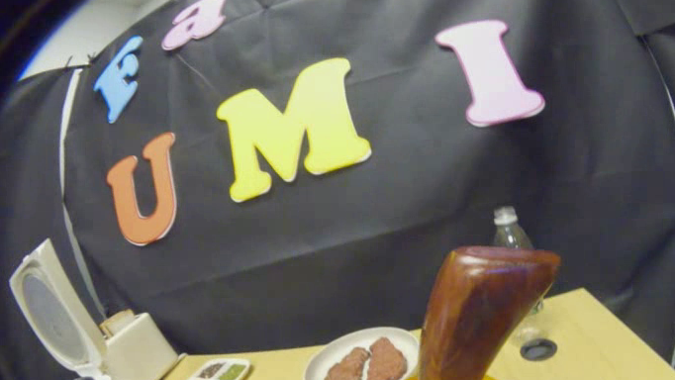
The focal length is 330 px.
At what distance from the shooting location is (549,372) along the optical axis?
0.262 m

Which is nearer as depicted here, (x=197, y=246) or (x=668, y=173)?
(x=668, y=173)

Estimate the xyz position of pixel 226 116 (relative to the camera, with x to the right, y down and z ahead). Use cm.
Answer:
(-30.4, -22.4, 77.9)

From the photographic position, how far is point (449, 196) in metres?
0.611

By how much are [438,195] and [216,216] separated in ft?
1.792

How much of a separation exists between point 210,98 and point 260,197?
35.8cm

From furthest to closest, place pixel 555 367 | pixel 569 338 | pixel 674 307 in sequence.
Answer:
1. pixel 674 307
2. pixel 569 338
3. pixel 555 367

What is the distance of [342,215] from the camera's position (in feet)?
2.249

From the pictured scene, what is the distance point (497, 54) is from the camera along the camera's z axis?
57.8cm

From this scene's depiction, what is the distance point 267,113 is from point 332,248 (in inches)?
15.81

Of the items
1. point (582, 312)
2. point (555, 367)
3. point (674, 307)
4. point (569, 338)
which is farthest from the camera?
point (674, 307)

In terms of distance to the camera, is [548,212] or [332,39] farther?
[332,39]

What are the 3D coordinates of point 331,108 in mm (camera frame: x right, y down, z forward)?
(-25, -210, 705)

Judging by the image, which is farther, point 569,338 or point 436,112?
point 436,112

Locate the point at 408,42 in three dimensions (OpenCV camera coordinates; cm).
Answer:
(12.7, -39.6, 65.3)

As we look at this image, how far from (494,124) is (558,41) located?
0.311m

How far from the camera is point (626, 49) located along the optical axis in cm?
45.8

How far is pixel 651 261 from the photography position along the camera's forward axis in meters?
0.456

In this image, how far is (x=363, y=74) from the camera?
2.245 ft

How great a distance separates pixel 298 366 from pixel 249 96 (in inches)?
27.60

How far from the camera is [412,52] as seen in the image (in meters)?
0.650

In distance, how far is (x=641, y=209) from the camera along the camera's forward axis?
0.465 meters

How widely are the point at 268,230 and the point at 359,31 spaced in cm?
57.6
